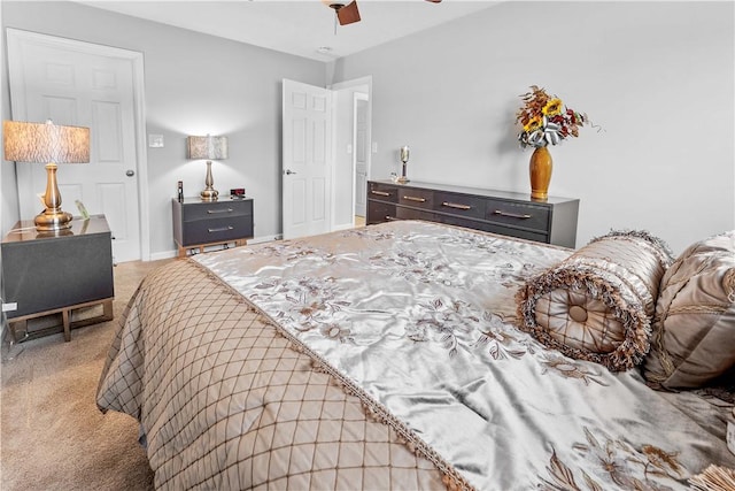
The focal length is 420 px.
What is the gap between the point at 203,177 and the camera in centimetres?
474

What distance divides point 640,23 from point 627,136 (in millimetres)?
750

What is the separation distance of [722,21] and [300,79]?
13.8ft

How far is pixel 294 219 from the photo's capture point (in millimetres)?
5406

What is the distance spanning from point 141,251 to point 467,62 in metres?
3.78

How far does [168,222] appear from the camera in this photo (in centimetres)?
456

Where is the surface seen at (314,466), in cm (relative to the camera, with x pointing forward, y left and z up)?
(68, 9, -35)

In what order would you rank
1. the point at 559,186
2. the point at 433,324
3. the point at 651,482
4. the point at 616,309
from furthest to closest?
1. the point at 559,186
2. the point at 433,324
3. the point at 616,309
4. the point at 651,482

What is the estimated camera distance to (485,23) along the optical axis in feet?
12.4

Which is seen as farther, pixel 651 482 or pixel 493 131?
pixel 493 131

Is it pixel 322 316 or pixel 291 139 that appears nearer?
pixel 322 316

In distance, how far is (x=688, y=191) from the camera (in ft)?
9.13

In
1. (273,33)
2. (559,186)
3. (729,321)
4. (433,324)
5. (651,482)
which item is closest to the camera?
(651,482)

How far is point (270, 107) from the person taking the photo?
203 inches

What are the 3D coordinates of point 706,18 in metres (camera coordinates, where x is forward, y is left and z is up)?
(2.64, -2.12, 1.41)

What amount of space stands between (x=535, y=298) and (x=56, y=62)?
14.6 ft

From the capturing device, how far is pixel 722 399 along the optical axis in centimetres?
82

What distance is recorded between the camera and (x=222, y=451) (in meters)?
0.80

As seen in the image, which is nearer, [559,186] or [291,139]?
[559,186]

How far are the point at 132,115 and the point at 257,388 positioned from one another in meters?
4.21

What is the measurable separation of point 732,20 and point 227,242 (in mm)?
4447

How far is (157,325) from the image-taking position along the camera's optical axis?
1.28m

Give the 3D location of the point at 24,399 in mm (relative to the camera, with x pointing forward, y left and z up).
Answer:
(1966, 1595, -716)
